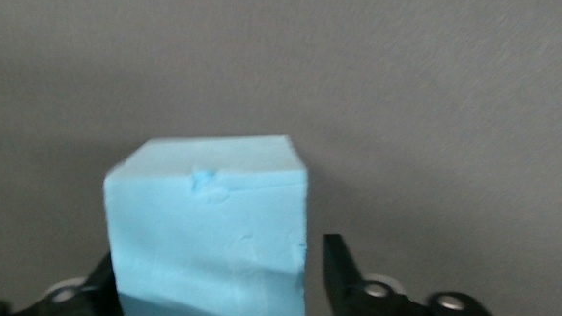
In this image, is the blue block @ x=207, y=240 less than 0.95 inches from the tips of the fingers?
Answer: No.
